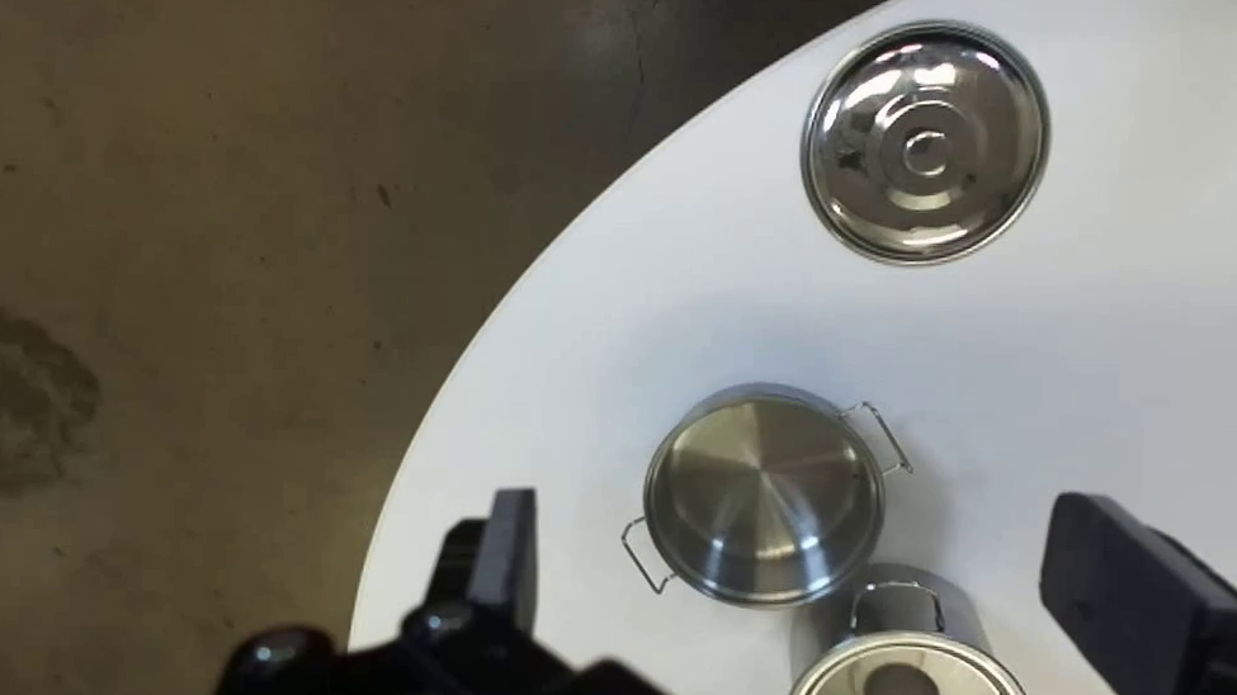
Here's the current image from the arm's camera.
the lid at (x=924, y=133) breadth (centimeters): 9.0
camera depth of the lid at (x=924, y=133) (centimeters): 36.1
